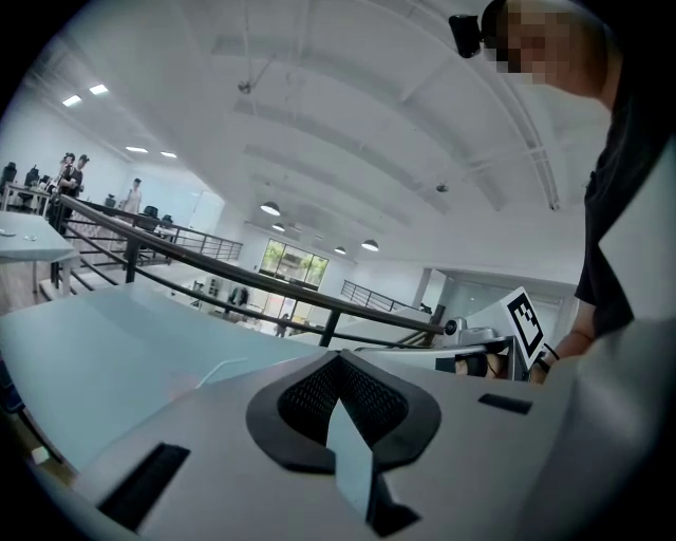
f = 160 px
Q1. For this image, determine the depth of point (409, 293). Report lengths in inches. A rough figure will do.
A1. The z-distance from the camera to point (409, 293) is 185 inches.

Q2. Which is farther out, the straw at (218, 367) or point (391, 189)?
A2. Depth comparison of the straw at (218, 367) and point (391, 189): the farther is point (391, 189).

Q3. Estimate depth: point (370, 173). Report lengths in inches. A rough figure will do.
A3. Point (370, 173) is at a depth of 136 inches.

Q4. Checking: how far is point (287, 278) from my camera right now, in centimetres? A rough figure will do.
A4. The depth of point (287, 278) is 750 centimetres.

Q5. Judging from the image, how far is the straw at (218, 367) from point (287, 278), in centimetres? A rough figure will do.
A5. Measured in 3D, the distance from the straw at (218, 367) to point (287, 278) is 733 centimetres.

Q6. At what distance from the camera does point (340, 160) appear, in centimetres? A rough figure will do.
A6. The distance from the camera to point (340, 160) is 332 centimetres.

